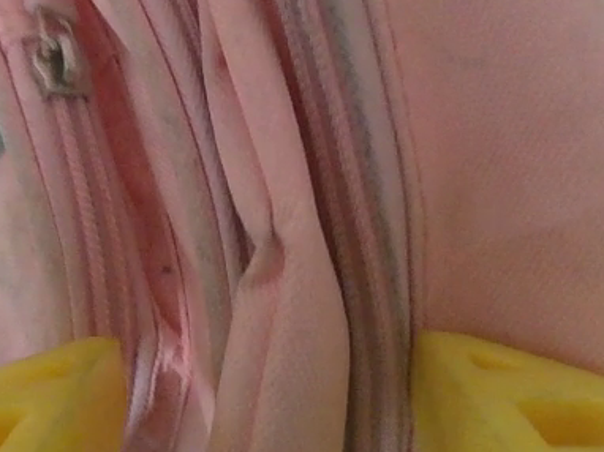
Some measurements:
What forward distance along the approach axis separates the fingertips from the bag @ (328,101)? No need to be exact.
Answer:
about 1 centimeter
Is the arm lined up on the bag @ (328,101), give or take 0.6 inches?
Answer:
no
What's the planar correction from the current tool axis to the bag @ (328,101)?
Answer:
right 0.3 inches, then up 1.5 inches
